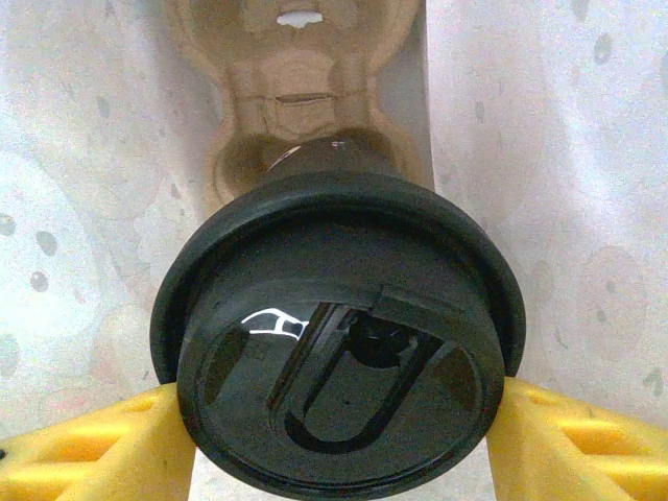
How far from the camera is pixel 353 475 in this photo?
3.76 inches

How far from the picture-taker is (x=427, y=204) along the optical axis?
85 mm

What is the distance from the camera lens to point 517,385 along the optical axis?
0.086 m

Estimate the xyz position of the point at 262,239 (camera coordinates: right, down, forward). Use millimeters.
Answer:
(-15, -2, 85)

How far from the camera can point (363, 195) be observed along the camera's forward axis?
0.274ft

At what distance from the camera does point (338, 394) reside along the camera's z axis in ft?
0.275

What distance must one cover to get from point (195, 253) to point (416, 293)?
46mm

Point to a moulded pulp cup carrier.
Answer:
(304,94)

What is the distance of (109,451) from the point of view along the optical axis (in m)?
0.064

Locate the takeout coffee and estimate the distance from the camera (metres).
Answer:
[339, 334], 0.077 metres

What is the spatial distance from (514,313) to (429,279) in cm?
3.1

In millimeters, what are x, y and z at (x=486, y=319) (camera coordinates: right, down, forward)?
(31, 14, 82)

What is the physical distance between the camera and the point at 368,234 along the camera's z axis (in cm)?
8.4

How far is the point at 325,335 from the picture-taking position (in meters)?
0.077

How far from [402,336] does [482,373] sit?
0.061 feet

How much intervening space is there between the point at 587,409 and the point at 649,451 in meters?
0.013
